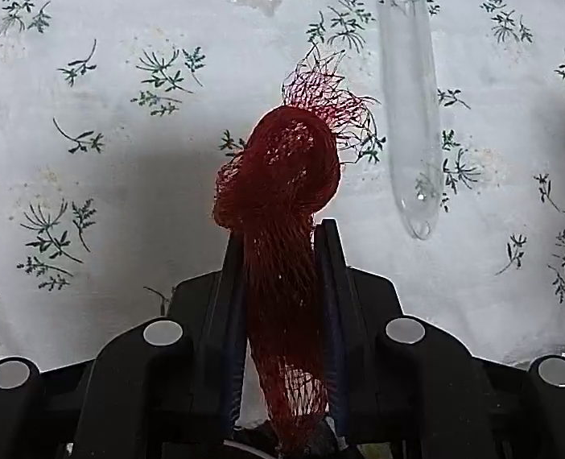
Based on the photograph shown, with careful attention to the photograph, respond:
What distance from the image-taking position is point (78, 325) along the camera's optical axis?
0.202 metres

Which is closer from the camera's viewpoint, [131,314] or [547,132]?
[131,314]

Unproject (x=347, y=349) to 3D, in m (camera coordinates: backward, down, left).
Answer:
(-0.079, 0.020, -0.010)

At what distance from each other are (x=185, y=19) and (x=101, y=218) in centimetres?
12.1

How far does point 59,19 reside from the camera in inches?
9.42

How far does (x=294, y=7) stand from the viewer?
0.874ft

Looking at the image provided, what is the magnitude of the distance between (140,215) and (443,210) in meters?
0.150

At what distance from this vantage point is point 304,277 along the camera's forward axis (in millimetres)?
110

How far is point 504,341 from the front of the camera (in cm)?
23.0

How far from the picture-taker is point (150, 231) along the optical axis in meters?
0.220

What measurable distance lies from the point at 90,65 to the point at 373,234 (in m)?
0.168

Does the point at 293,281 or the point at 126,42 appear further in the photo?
the point at 126,42

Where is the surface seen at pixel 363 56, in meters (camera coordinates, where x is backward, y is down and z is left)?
(-0.262, -0.095, -0.046)

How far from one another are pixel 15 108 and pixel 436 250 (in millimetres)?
224

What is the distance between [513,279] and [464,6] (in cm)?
18.4

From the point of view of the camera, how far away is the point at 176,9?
25.4 cm

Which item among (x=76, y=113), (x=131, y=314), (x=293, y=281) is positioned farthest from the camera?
(x=76, y=113)

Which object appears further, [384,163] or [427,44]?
[427,44]

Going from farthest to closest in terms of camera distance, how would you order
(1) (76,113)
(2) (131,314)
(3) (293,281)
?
1. (1) (76,113)
2. (2) (131,314)
3. (3) (293,281)

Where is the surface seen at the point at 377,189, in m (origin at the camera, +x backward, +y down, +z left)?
(-0.240, -0.019, -0.046)

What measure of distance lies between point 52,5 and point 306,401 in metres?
0.250

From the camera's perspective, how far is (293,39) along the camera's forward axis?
0.260 metres

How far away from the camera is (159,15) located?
25.1 cm
